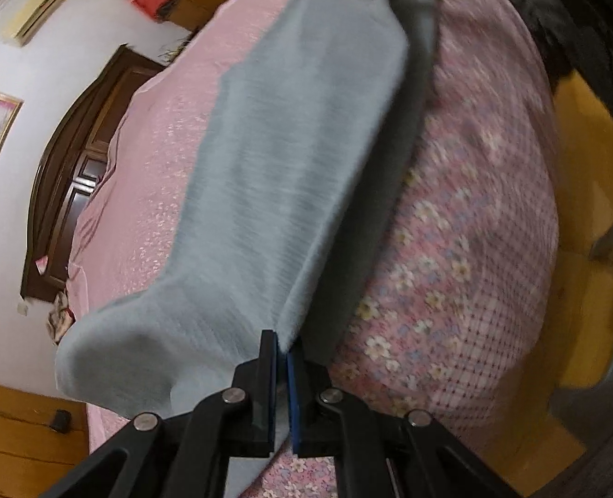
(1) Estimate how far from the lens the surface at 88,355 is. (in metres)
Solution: Depth: 0.137 m.
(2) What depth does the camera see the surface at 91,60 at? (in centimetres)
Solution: 150.5 cm.
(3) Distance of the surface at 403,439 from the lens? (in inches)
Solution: Around 2.3 in.
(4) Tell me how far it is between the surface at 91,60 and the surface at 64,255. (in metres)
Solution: Straight line: 1.743 m.
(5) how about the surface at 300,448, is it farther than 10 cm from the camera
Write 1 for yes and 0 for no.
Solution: 0
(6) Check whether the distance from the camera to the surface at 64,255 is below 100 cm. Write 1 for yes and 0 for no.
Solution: 0
